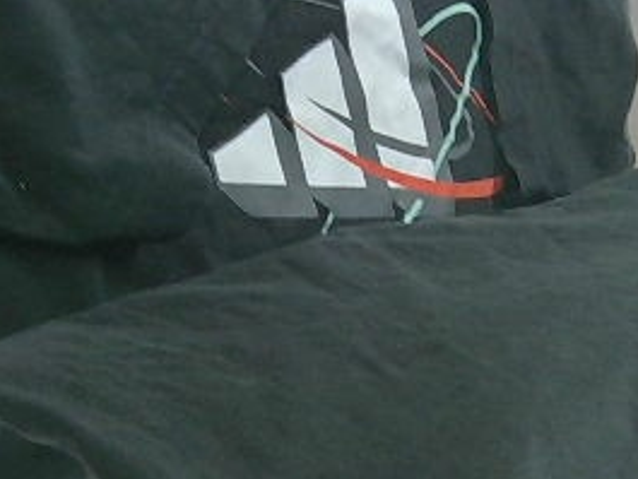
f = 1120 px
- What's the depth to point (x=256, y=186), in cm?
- From the viewpoint of this photo, point (x=256, y=186) is 46.5 centimetres away.
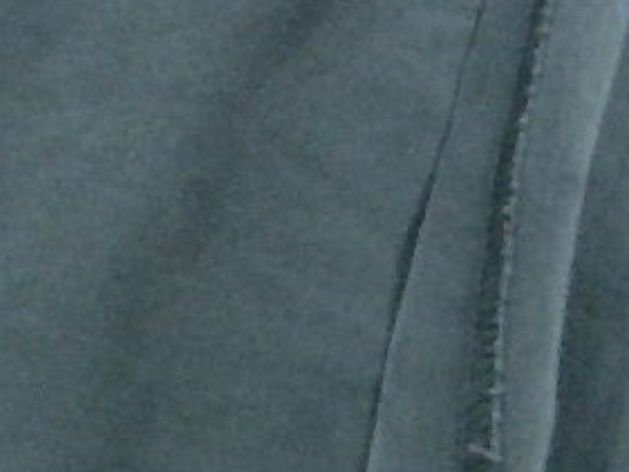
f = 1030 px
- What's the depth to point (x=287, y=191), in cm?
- From the viewpoint of this photo, point (x=287, y=191) is 19.4 centimetres away.
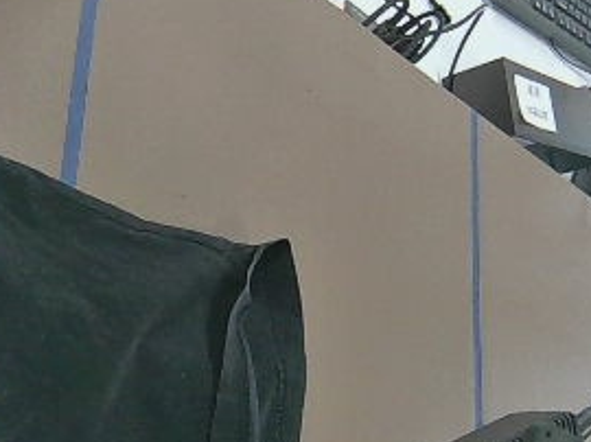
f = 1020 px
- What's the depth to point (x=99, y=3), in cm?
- From the viewpoint of this photo, point (x=99, y=3) is 53.9 centimetres away.
